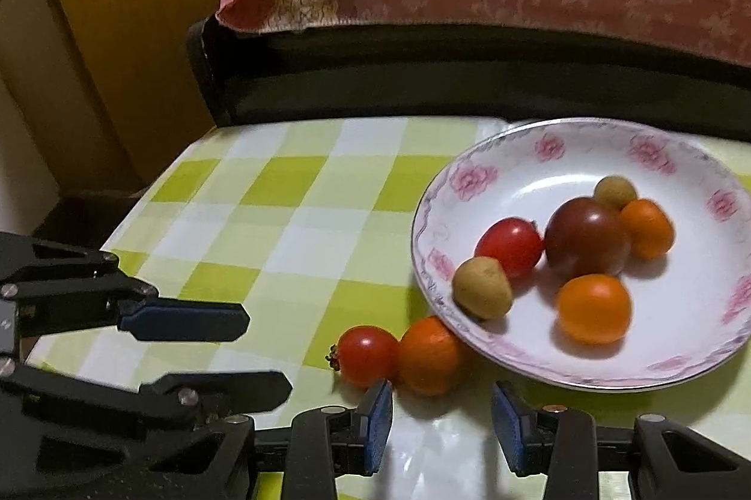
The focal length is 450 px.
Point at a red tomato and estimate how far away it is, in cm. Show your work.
Location: (510, 246)
Endpoints: (489, 228), (538, 263)
Span in the image = √((538 - 489)² + (263 - 228)²) = 60 px
Real span ≈ 2.9 cm
Depth = focal length · real span / span in the image = 450 · 2.9 / 60 = 21.8 cm
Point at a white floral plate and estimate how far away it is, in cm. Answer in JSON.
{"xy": [735, 273], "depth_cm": 18.6}
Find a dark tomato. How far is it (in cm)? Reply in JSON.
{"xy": [588, 237], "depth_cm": 19.1}
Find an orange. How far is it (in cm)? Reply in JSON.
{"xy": [432, 354], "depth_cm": 17.9}
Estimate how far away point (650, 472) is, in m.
0.069
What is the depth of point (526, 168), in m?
0.266
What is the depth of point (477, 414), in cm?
18.8
